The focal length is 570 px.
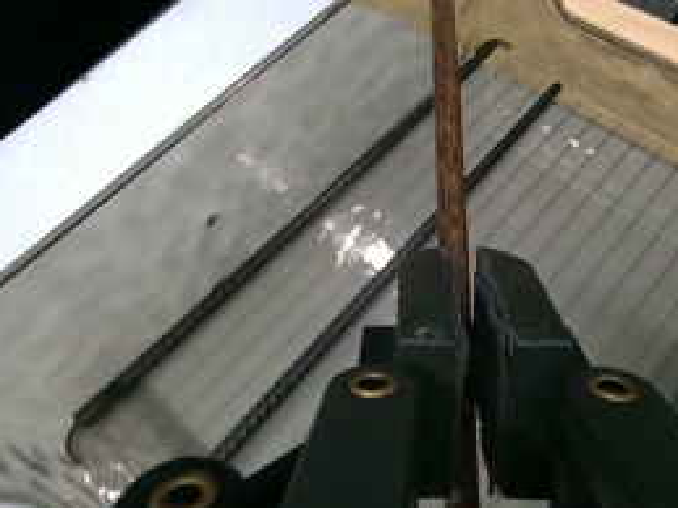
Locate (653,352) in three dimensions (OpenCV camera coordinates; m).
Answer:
(0.110, 0.035, 0.188)

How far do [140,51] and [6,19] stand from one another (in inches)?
3.41

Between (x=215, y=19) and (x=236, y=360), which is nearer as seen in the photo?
(x=236, y=360)

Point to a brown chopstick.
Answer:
(448, 134)

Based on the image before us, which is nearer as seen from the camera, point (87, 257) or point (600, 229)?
point (87, 257)

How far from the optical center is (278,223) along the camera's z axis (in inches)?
9.40

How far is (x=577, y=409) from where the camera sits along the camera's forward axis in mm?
62

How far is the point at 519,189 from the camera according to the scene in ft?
0.749

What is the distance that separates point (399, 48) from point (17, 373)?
179mm

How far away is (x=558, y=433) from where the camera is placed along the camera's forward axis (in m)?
0.066

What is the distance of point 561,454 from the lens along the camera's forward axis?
0.213 feet

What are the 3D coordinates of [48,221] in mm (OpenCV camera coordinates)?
(-131, -15, 274)

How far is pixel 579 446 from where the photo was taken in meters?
0.060

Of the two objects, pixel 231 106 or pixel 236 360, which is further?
pixel 236 360

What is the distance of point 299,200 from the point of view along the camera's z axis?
24.0cm

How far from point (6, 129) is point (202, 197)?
7.67 inches

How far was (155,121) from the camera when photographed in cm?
28.9

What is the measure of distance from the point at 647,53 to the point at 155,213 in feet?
0.638
